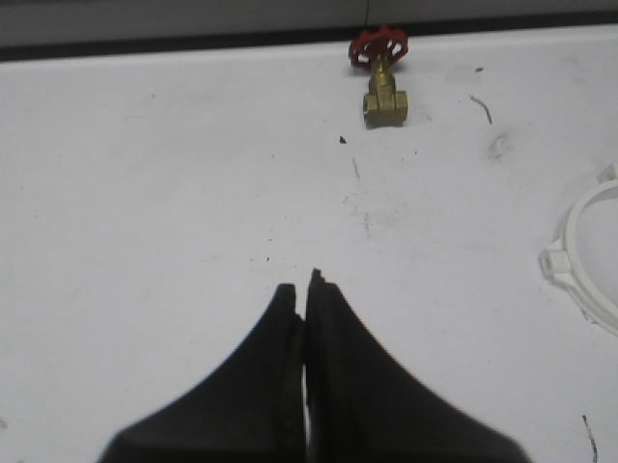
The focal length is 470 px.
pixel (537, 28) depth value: 466 mm
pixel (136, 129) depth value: 408 mm
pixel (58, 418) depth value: 294 mm
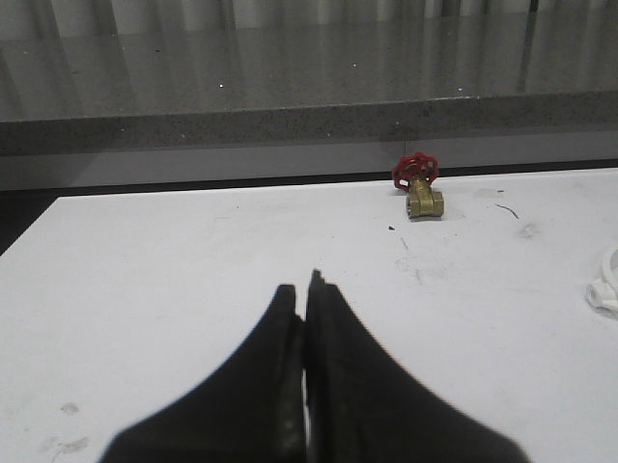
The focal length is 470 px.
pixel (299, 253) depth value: 445 mm
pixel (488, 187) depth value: 546 mm
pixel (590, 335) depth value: 335 mm
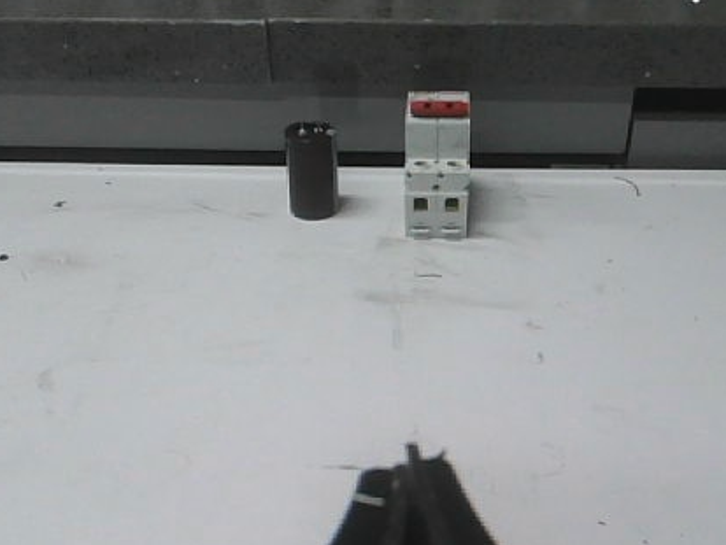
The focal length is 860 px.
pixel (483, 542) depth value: 89 mm
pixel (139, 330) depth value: 423 mm
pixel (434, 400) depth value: 371 mm
